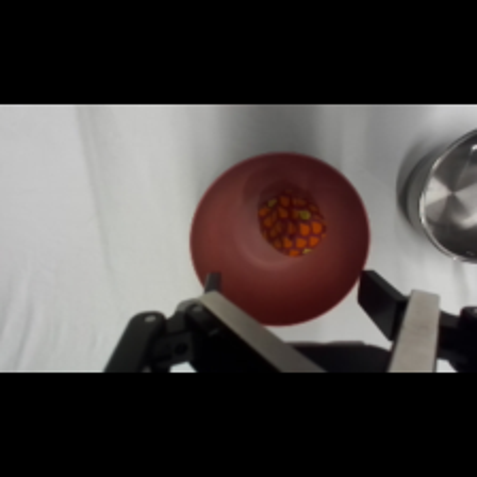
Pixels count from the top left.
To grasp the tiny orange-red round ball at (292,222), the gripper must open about 65 millimetres.
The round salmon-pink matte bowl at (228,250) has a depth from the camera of 305 millimetres.
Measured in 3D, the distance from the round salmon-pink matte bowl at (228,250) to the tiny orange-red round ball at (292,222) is 81 millimetres.
